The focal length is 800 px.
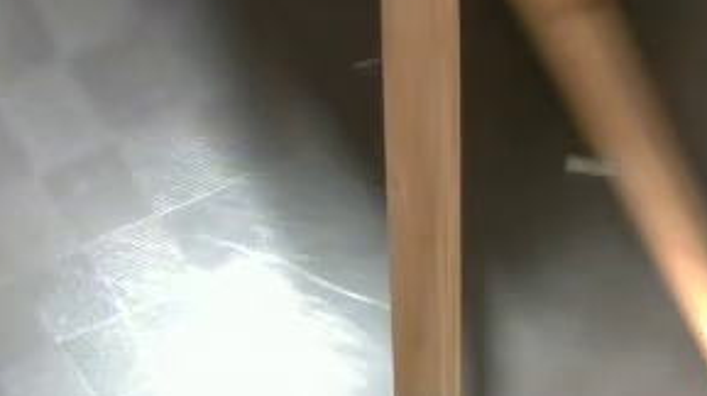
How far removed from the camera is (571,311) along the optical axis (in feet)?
0.402

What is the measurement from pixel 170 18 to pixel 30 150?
2.8 cm

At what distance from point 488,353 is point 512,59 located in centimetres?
4.7

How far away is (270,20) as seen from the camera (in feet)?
0.362

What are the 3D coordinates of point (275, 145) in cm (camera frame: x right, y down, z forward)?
(-1.1, -0.7, 11.6)

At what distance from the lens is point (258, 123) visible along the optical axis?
11.5 centimetres

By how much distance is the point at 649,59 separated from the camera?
110mm

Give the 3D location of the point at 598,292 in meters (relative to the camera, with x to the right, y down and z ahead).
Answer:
(0.038, 0.015, 0.121)

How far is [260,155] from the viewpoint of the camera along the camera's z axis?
4.59 inches

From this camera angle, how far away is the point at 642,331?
123mm

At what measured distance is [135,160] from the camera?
118mm

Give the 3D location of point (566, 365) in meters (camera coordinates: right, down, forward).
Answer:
(0.035, 0.027, 0.126)

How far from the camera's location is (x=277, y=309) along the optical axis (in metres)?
0.125

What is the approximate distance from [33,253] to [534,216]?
2.97 inches

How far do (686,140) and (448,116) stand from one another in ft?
0.116

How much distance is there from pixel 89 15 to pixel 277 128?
1.13 inches

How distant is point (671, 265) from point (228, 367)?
7.2 cm

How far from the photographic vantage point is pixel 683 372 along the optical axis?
126 millimetres
